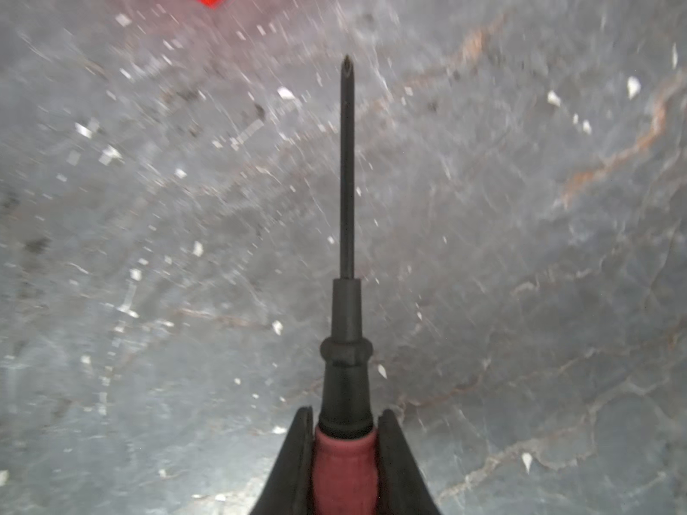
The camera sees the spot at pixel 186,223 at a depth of 7 inches.
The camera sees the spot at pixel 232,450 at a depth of 6 inches.
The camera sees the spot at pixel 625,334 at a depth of 6 inches.
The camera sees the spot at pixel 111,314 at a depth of 6 inches.
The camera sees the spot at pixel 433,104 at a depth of 7 inches.
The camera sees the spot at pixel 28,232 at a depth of 7 inches.
